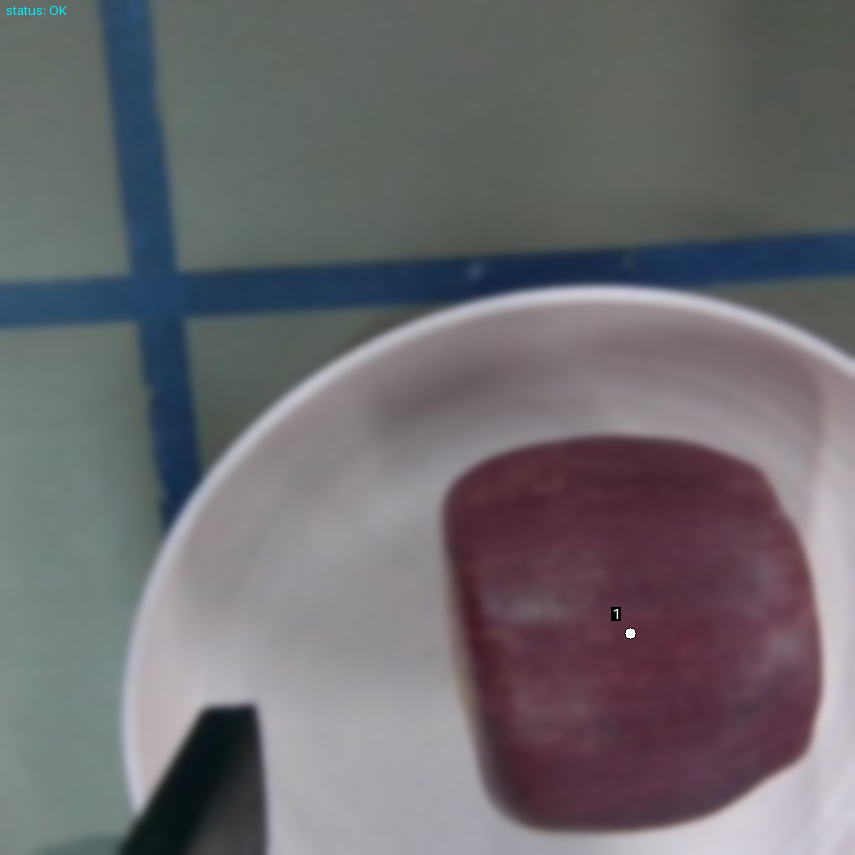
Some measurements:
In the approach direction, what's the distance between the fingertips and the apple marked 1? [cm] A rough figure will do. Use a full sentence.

The fingertips would draw even with the apple marked 1 after a forward move of 3 cm.

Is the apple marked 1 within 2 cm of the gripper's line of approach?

Yes.

